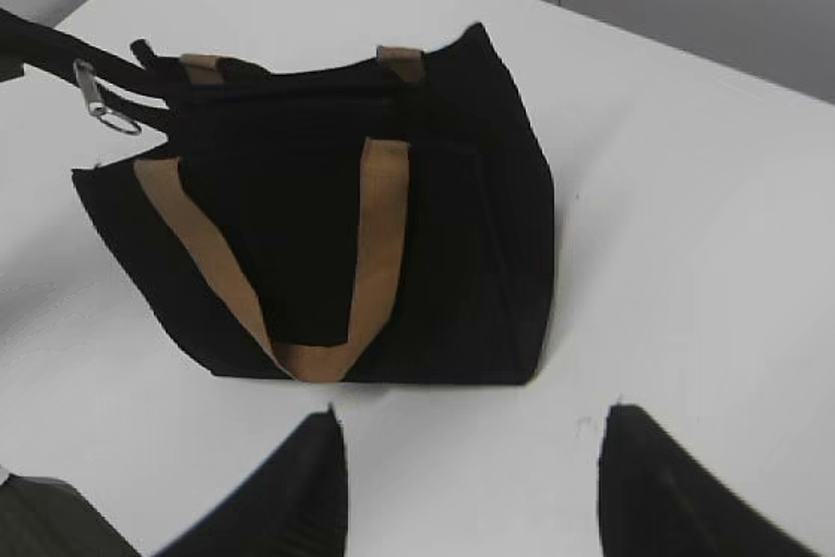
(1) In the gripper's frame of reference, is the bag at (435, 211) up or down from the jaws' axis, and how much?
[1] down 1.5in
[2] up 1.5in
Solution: 1
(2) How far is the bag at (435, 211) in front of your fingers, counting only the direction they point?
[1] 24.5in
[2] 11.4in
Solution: 2
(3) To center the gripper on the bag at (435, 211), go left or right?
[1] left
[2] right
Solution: 1
